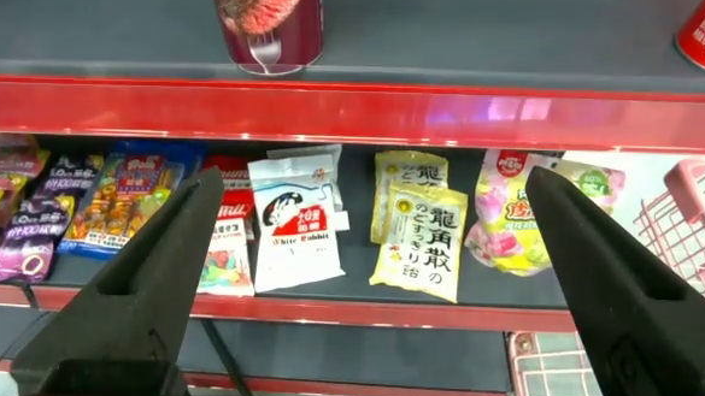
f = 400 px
Relative to the camera, the maroon can at (265,19) sits at a depth of 22.2 cm.
Relative to the camera, the pink cart at (693,218) sits at a depth of 46.8 cm.
Relative to the camera, the spot at pixel (13,159) sits at a depth of 73.6 cm.
Relative to the camera, the spot at pixel (221,86) sits at a depth of 25.4 cm.
Relative to the camera, the spot at pixel (262,130) sits at a depth of 26.7 cm.
Relative to the camera, the spot at pixel (195,341) sits at a depth of 94.6 cm.
